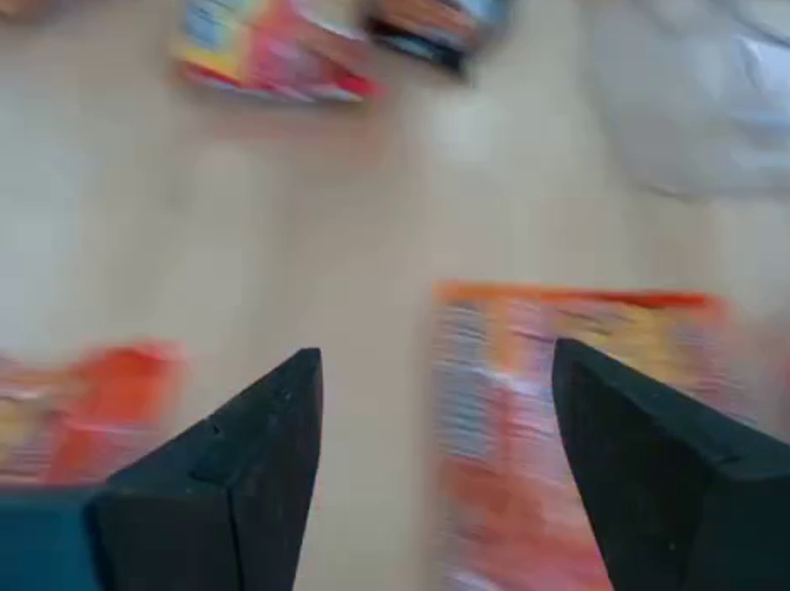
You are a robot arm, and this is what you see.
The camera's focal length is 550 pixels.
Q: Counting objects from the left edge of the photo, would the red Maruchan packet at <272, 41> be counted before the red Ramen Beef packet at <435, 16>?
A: yes
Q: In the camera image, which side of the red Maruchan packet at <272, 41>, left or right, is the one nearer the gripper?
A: right
